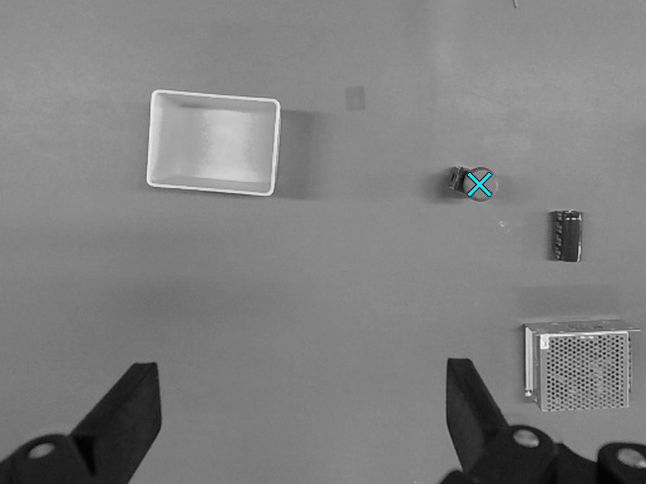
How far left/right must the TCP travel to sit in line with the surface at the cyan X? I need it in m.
right by 0.167
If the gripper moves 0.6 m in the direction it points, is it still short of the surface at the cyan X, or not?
No
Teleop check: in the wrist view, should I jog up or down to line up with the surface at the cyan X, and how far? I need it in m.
up by 0.034
